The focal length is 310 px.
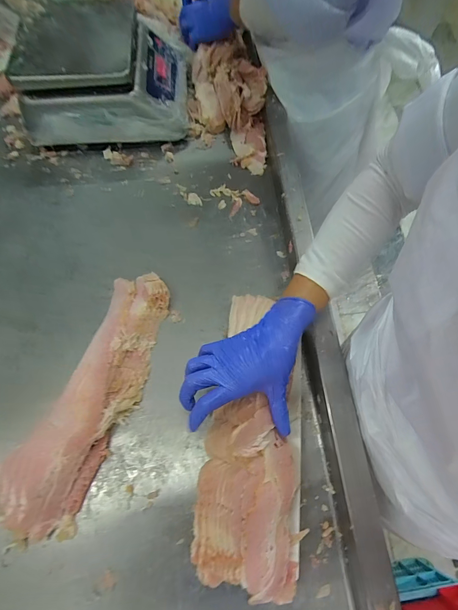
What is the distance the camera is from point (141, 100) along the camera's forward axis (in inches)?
22.97

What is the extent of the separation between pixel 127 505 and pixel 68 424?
118 mm

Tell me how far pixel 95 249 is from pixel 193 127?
29.9 cm

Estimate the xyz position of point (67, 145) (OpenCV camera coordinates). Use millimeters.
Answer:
(-279, -272, 635)

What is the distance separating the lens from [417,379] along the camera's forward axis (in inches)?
7.46

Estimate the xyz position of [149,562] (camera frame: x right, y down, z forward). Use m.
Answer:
(-0.088, 0.290, 0.314)

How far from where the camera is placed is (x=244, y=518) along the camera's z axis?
0.28 meters

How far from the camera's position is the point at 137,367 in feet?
1.41

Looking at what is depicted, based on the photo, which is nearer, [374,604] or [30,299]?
[374,604]

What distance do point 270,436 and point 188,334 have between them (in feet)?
0.63

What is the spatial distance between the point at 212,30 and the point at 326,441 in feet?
2.60

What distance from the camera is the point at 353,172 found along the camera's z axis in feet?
2.38

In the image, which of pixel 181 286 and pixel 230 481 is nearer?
pixel 230 481

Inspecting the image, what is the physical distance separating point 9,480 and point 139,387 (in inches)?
6.44

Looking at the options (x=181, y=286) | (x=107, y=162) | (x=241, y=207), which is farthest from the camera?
(x=107, y=162)

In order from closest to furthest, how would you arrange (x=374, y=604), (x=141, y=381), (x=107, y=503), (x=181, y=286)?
1. (x=374, y=604)
2. (x=107, y=503)
3. (x=141, y=381)
4. (x=181, y=286)

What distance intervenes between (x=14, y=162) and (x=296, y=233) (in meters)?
0.53

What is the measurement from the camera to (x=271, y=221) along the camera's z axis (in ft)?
1.74

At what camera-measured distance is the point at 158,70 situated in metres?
0.62

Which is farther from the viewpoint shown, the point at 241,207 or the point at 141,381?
the point at 241,207

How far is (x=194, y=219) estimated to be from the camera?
0.55m

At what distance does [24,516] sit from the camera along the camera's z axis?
1.056 feet

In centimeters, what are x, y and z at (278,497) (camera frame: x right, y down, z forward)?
(5.3, 20.4, 29.1)
